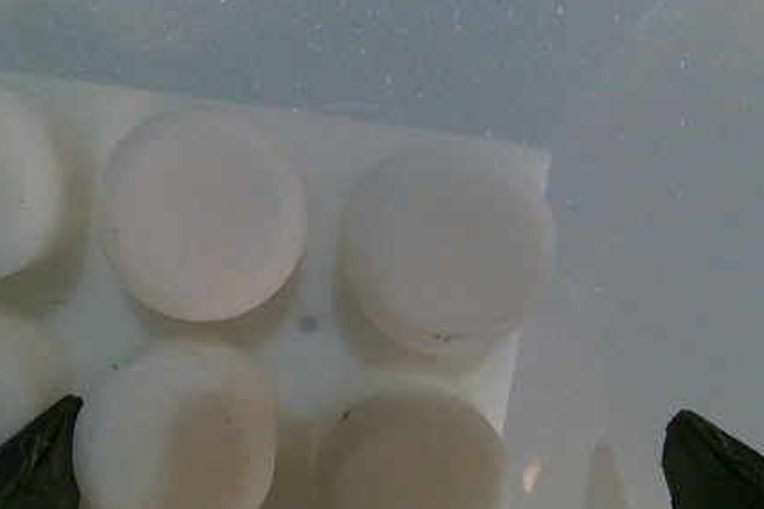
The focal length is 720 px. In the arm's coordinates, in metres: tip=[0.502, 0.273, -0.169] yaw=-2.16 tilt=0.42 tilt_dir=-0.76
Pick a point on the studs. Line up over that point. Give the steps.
Studs: at (200, 218)
Where the gripper would land: (363, 438)
Offset right in the picture ≈ -0.023 m
Offset up in the picture ≈ 0.030 m
Picture right, in the arm's axes = (cos(yaw), sin(yaw)) = (cos(-2.16), sin(-2.16)) = (-0.556, -0.831)
Picture up, in the arm's axes = (-sin(yaw), cos(yaw)) = (0.831, -0.556)
Move = offset right × picture right + offset up × picture up = -0.023 × (-0.556, -0.831) + 0.030 × (0.831, -0.556) = (0.038, 0.002) m
Goal = tip + move = (0.502, 0.273) + (0.038, 0.002) = (0.540, 0.275) m
Length of the move = √(0.038² + 0.002²) = 0.038 m
Lined up before the move (within 0.02 m)? 0.038 ≥ 0.02, so no
